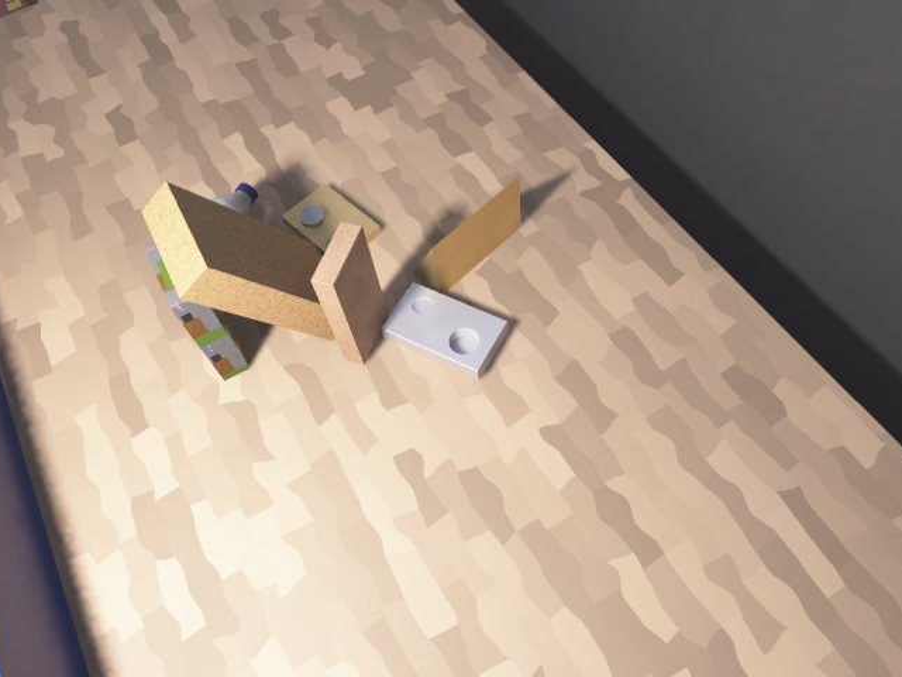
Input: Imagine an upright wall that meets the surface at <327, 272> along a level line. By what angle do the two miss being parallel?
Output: around 90°
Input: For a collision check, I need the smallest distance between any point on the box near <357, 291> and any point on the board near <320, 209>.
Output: around 3.3 in
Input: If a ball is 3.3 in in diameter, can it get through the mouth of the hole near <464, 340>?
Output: no
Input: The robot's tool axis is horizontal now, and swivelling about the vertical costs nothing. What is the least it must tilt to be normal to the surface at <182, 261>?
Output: around 57°
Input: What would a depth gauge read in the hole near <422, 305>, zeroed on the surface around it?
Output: around 0.2 in
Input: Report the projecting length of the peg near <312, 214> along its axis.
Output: around 0.3 in
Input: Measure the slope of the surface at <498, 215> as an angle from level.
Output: around 90°
